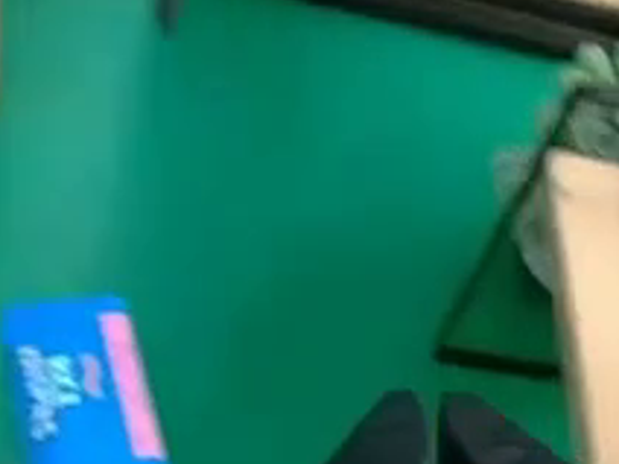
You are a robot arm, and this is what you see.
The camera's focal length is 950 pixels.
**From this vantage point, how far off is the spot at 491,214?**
22.8 inches

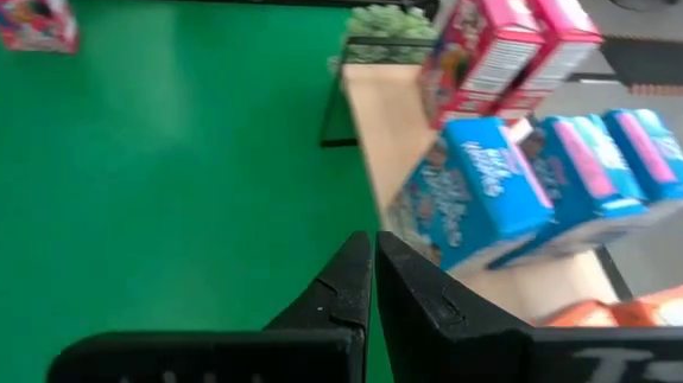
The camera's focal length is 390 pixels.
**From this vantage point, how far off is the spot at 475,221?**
8.5 inches

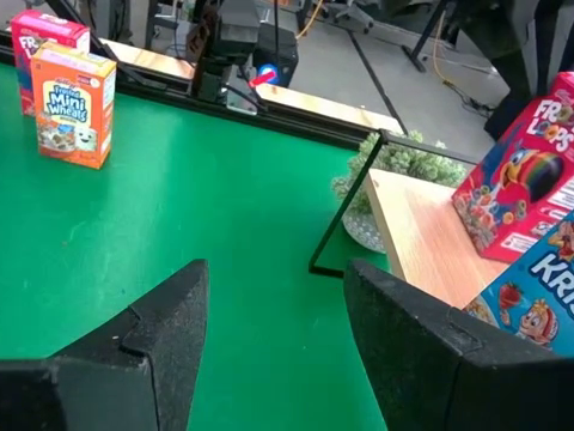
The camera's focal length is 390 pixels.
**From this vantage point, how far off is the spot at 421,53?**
185.0 inches

